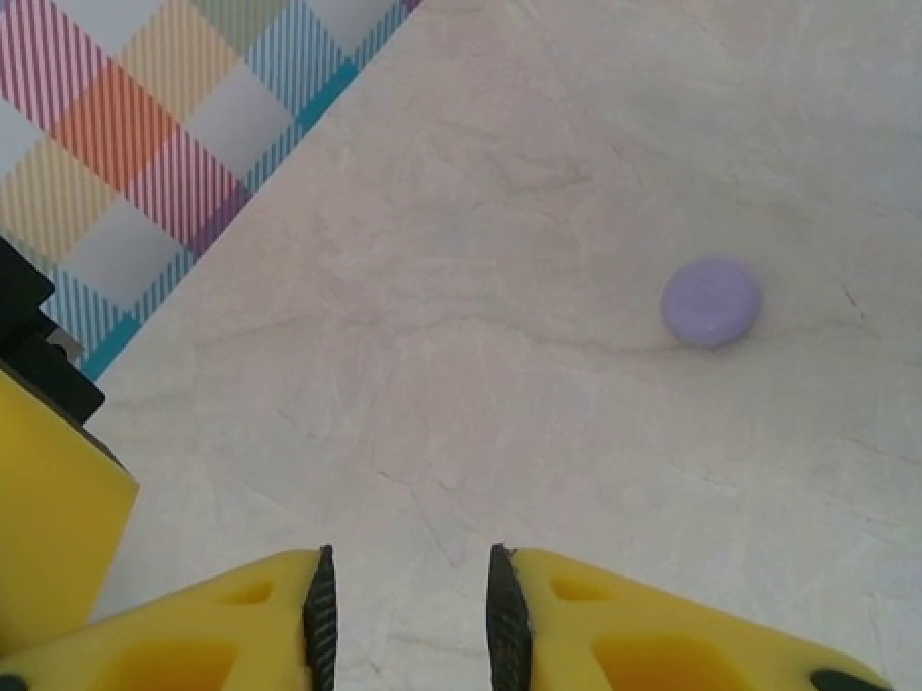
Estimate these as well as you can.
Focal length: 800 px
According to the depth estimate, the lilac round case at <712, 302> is 41.6cm from the camera.
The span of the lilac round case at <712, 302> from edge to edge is 4.9cm.
